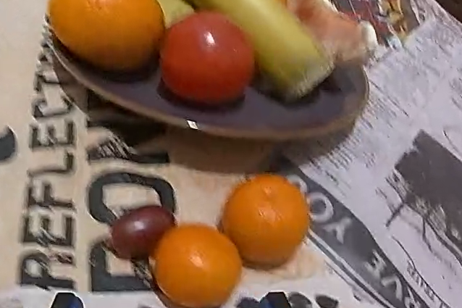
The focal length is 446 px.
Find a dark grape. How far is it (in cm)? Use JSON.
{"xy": [142, 229], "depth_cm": 17.4}
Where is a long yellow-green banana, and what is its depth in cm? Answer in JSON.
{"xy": [249, 14], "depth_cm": 22.4}
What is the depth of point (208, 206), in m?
0.203
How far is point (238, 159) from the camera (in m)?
0.220
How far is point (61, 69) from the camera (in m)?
0.240
